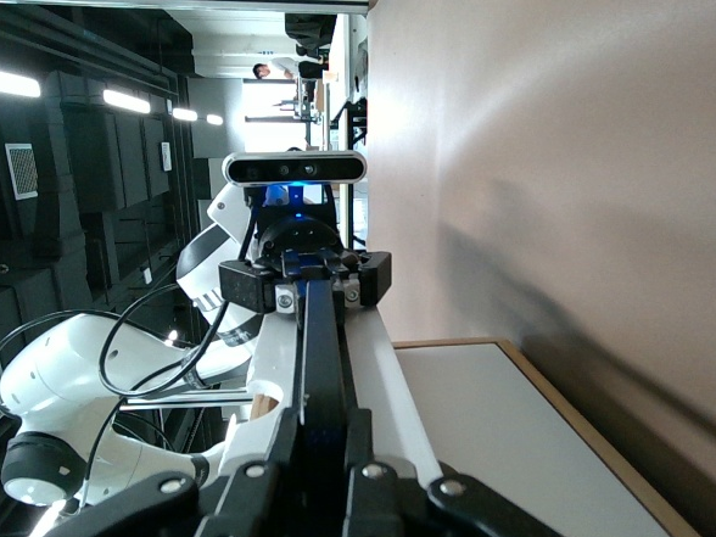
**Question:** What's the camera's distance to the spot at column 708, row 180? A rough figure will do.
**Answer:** About 8 in.

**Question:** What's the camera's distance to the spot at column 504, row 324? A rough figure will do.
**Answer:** About 17 in.

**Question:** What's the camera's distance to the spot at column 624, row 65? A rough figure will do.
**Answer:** About 10 in.

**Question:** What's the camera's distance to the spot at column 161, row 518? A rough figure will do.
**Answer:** About 4 in.

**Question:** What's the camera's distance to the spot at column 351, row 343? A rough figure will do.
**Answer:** About 9 in.

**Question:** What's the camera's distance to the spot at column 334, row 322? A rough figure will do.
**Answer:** About 8 in.

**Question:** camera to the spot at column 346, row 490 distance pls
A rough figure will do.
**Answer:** About 5 in.

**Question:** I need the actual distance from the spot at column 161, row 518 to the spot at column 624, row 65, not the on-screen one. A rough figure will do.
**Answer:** About 11 in.

